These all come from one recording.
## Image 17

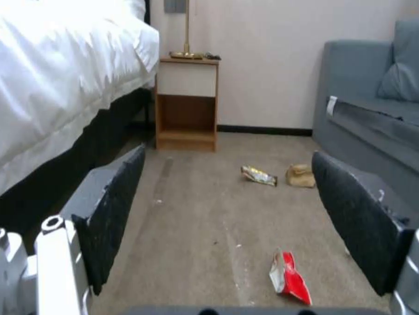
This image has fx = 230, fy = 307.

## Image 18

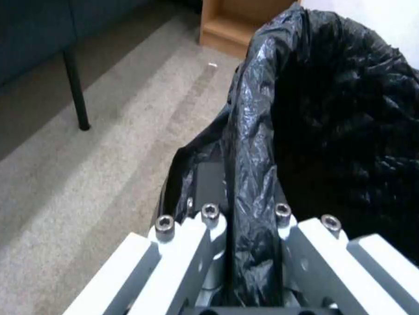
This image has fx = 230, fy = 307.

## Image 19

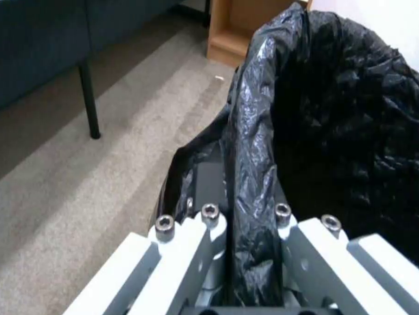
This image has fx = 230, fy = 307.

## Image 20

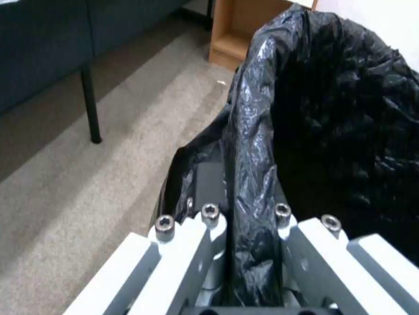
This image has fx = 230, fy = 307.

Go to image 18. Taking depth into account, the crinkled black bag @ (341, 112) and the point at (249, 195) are 0.14 m apart.
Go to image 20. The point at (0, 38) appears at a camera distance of 0.33 m.
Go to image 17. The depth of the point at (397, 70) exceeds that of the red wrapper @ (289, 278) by 0.85 m.
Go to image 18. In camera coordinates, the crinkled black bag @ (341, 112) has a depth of 0.19 m.
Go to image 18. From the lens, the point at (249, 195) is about 0.09 m away.
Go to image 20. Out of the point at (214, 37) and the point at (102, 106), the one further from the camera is the point at (214, 37).
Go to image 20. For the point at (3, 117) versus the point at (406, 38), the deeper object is the point at (406, 38).
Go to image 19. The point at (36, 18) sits 0.39 m from the camera.
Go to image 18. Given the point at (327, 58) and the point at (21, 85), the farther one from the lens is the point at (21, 85).
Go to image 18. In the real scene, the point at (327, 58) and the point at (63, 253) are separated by 0.49 m, point to point.
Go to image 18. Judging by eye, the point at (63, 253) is 0.43 m from the camera.
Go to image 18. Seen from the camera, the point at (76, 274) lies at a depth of 0.41 m.
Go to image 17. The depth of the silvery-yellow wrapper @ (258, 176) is 1.21 m.
